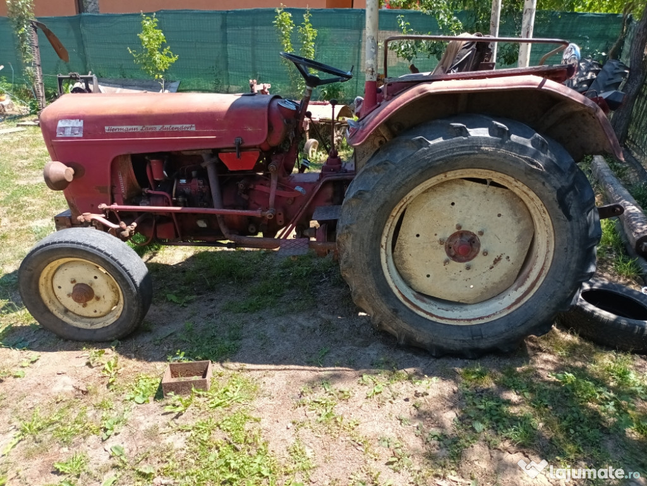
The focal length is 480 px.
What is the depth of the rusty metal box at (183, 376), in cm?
262.1
